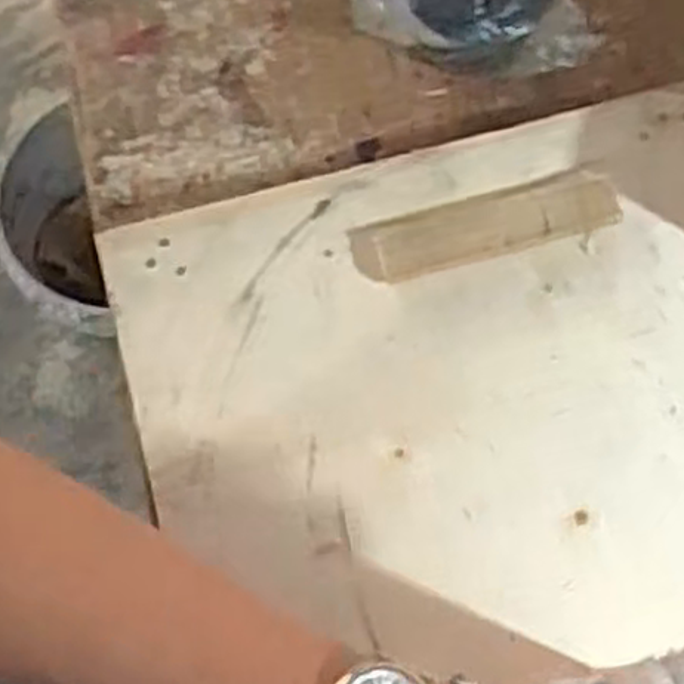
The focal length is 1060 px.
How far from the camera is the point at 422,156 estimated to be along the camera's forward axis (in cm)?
66.7

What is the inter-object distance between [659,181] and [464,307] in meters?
0.147

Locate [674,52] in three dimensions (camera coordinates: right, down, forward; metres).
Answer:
(0.228, -0.198, 0.706)

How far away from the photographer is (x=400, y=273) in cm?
64.0

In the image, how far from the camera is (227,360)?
0.641 metres

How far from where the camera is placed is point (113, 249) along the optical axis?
658 millimetres

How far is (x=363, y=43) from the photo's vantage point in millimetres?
714

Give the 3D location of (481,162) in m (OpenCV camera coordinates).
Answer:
(0.088, -0.112, 0.655)

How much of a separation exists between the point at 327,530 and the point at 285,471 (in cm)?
4.2

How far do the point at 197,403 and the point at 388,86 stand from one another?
25.8 centimetres

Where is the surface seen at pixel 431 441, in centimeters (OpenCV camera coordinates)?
(5.3, 5.8, 61.2)

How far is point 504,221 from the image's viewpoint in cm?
63.4

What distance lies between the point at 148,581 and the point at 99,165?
16.79 inches

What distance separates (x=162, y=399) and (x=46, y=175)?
73.8cm

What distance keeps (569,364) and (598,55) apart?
0.226m

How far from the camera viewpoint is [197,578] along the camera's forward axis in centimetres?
36.5

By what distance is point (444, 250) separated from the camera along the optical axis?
2.081 feet

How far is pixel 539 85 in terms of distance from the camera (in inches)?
27.78
